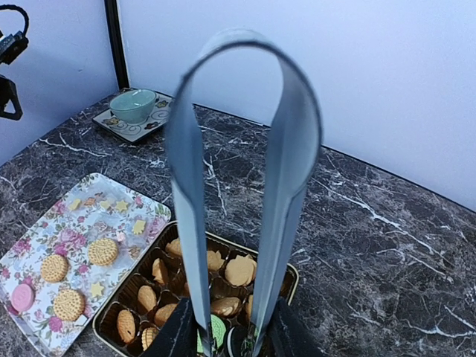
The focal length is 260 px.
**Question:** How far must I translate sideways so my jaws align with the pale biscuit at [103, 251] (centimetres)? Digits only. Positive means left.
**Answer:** 18.7

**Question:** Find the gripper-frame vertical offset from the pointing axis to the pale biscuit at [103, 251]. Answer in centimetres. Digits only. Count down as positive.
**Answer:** 14.8

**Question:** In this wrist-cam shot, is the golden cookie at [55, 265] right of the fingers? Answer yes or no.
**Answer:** No.

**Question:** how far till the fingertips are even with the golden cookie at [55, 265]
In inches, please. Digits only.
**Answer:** 6.1

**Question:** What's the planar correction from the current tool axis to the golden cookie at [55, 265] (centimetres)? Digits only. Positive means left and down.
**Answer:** [26.3, 16.0]

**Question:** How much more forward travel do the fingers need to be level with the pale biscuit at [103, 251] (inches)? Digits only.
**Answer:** 7.4

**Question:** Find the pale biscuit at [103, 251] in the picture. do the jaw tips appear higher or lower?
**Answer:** Lower.

